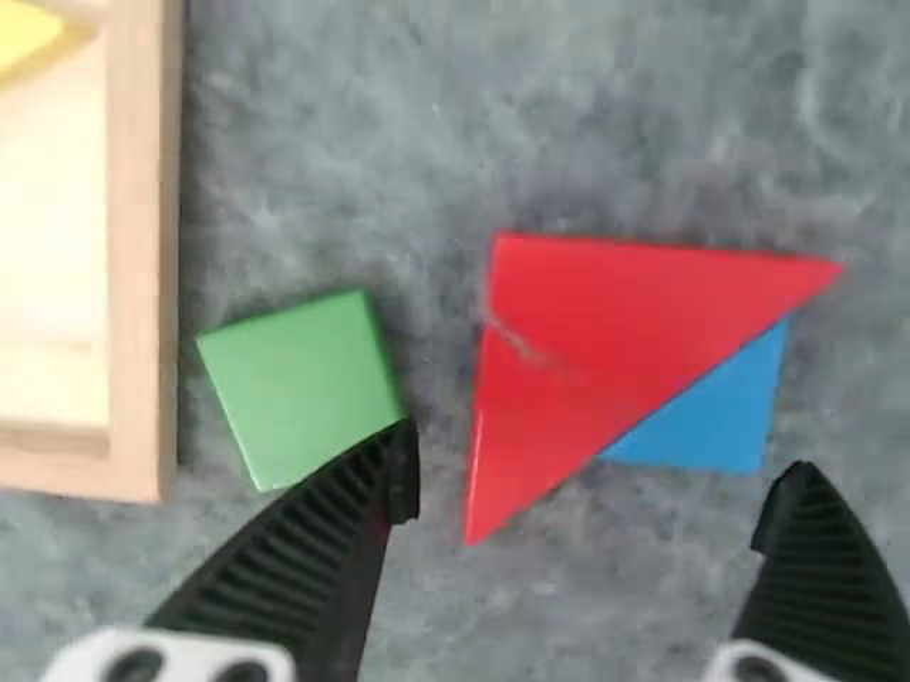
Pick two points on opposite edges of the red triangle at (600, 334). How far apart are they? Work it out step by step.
Actual span: about 4.3 cm
Edges: (528, 236), (655, 408)
Apparent span = sqrt((655 - 528)^2 + (408 - 236)^2) = 214 px
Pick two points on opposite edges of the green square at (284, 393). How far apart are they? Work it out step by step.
Actual span: about 3.6 cm
Edges: (226, 418), (383, 353)
Apparent span = sqrt((383 - 226)^2 + (418 - 353)^2) = 170 px
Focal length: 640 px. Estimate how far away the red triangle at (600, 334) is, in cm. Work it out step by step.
Distance from the camera = focal length * actual span / apparent span = 640 * 4.3 / 214 = 12.9 cm
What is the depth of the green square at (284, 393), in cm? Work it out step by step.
Distance from the camera = focal length * actual span / apparent span = 640 * 3.6 / 170 = 13.6 cm
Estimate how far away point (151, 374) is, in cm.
13.4
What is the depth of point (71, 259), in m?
0.136
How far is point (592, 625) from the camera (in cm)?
15.8
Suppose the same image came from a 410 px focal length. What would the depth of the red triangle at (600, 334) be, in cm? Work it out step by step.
Distance from the camera = focal length * actual span / apparent span = 410 * 4.3 / 214 = 8.2 cm
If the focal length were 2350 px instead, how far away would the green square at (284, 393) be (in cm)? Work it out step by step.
Distance from the camera = focal length * actual span / apparent span = 2350 * 3.6 / 170 = 49.8 cm
